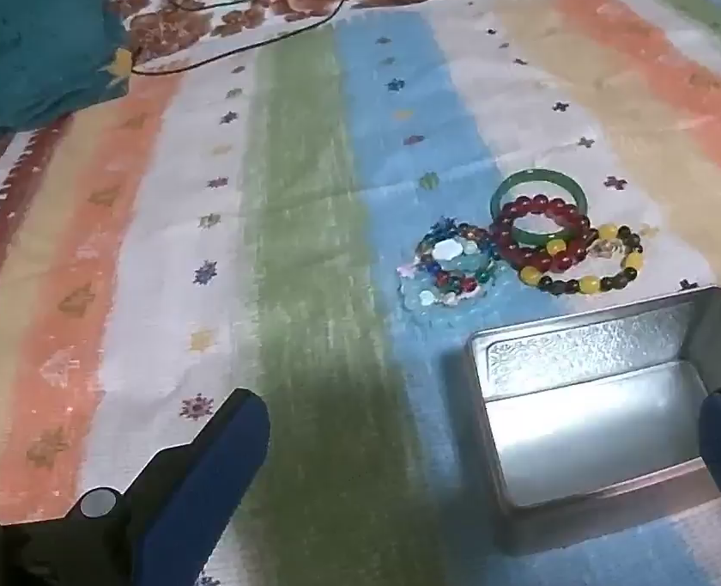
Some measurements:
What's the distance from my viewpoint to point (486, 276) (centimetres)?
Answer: roughly 34.8 cm
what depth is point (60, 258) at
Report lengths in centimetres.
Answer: roughly 45.1 cm
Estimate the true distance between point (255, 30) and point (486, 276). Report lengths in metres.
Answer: roughly 0.587 m
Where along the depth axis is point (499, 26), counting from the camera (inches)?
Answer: roughly 24.0 in
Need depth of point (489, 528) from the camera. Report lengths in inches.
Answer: roughly 9.4 in
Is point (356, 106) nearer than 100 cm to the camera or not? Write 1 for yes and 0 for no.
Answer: 1
